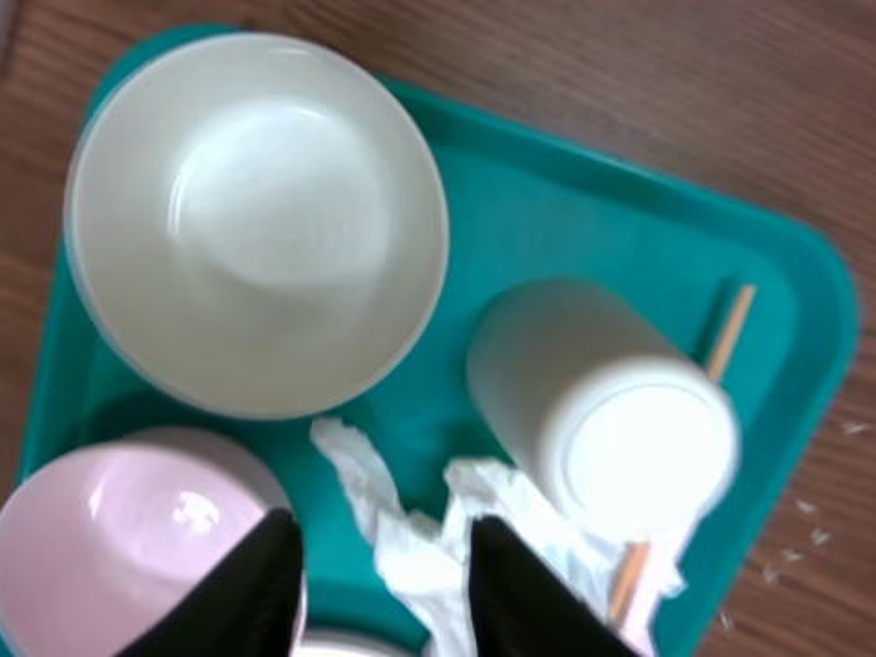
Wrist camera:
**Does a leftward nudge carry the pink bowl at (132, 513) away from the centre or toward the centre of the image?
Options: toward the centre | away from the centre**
away from the centre

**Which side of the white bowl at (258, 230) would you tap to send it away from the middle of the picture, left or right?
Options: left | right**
right

